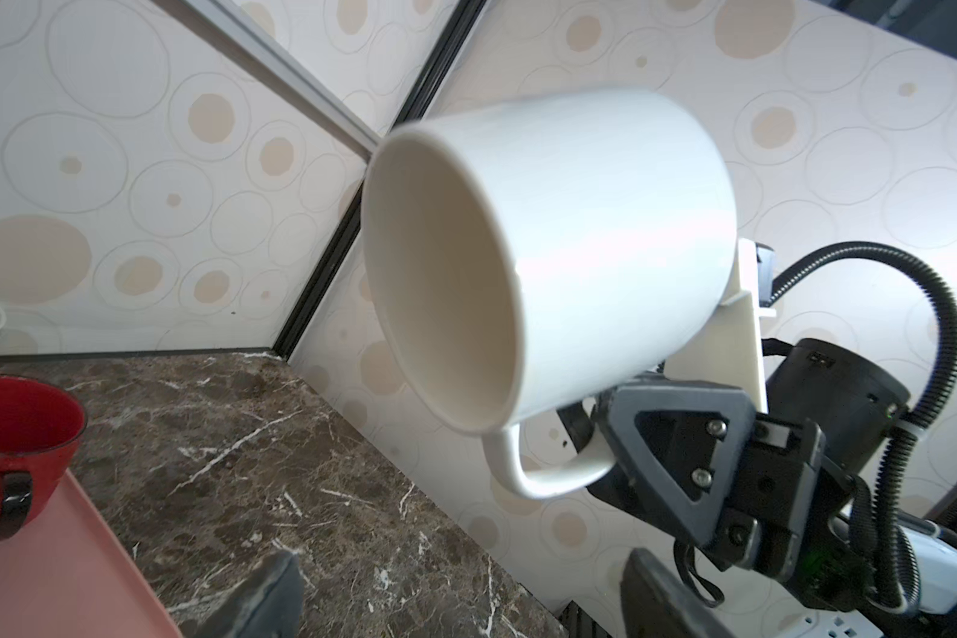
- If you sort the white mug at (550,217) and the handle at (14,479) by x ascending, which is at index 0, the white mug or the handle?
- The handle
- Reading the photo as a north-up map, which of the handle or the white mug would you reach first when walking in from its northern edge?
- The white mug
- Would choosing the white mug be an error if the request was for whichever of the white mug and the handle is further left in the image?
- Yes
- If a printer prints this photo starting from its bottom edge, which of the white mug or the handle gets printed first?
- The handle
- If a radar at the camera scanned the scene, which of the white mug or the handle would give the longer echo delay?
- The handle
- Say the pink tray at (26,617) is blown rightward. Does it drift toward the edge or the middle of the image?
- The middle
